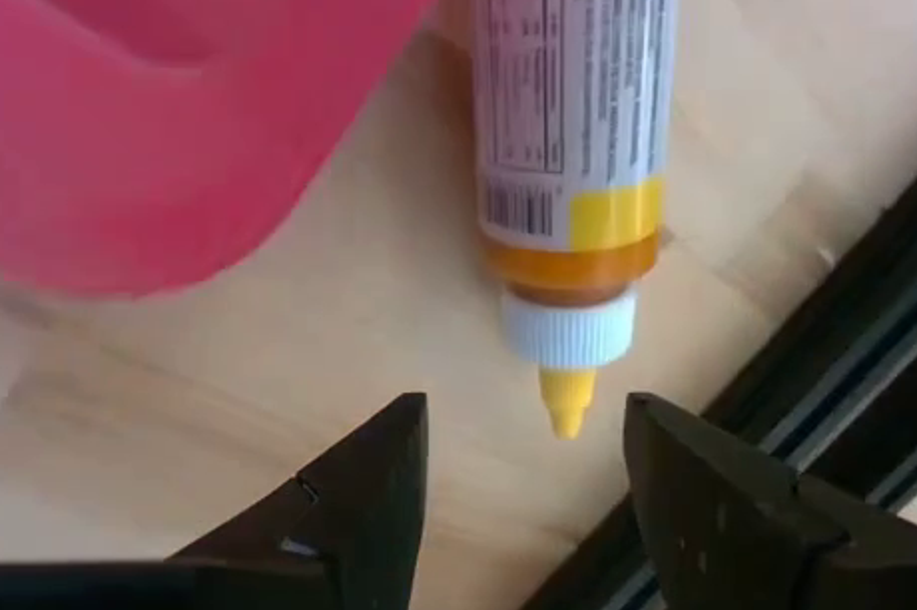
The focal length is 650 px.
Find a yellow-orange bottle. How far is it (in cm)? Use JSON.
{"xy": [567, 142], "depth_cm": 11.5}
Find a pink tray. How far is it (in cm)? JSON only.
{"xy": [144, 100], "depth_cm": 11.1}
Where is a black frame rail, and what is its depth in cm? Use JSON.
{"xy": [882, 321], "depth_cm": 16.5}
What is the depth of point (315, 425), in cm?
15.3
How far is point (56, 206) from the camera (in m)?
0.11
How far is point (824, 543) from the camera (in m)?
0.06
